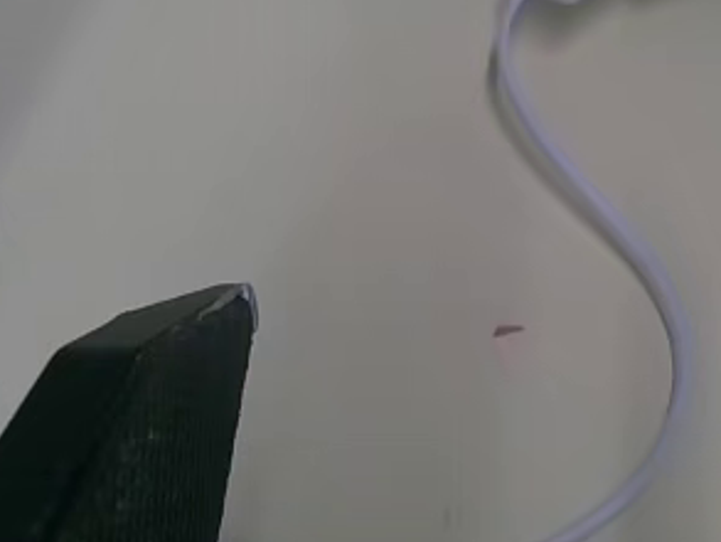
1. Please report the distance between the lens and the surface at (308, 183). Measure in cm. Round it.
25 centimetres
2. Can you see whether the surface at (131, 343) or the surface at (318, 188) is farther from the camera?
the surface at (318, 188)
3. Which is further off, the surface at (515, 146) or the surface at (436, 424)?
the surface at (515, 146)
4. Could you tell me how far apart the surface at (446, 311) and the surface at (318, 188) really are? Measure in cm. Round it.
5 centimetres
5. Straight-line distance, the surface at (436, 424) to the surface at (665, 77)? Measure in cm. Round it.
12 centimetres
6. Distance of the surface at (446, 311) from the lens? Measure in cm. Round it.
22 centimetres
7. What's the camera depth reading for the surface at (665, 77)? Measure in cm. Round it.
26 centimetres
